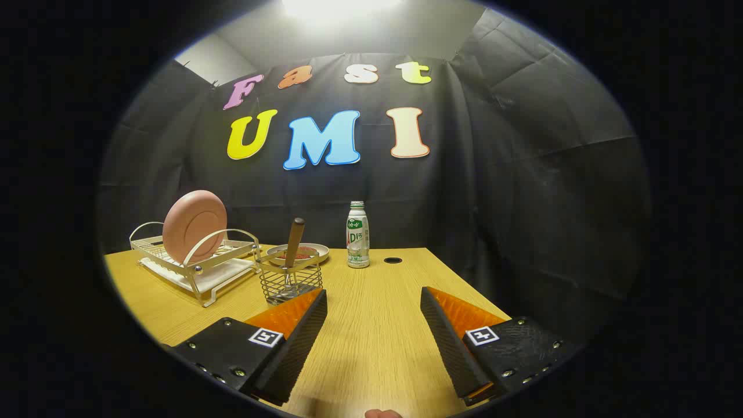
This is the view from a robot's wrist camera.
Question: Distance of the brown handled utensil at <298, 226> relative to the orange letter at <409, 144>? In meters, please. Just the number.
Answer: 0.683

